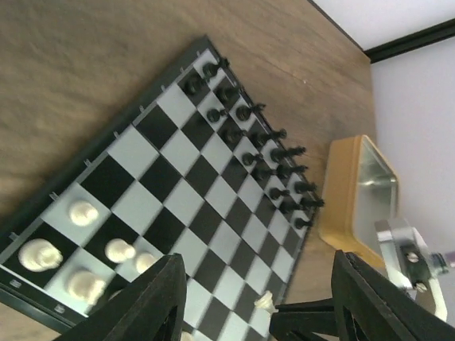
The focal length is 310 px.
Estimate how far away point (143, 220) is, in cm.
25.1
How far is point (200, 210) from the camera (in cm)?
29.6
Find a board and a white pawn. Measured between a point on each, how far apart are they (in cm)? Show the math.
Board: at (170, 187), depth ≈ 27.5 cm
White pawn: at (83, 213), depth ≈ 21.3 cm
Gap in the image plane ≈ 4.4 cm
Depth gap = 27.5 - 21.3 = 6.2 cm
Straight-line distance = sqrt(gap in the image plane^2 + depth gap^2) = sqrt(4.4^2 + 6.2^2) = 7.6 cm
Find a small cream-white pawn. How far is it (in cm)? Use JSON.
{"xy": [85, 286], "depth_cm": 19.9}
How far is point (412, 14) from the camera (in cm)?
66.9
